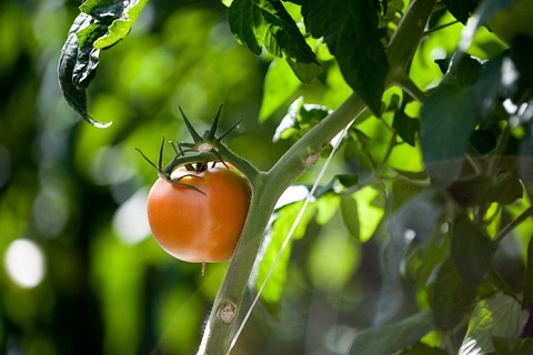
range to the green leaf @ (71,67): 0.813 m.
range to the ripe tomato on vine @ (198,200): 0.874 m.
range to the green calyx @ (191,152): 0.885 m.
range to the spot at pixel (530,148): 0.746 m.
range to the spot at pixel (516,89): 0.732 m.
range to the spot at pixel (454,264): 0.825 m.
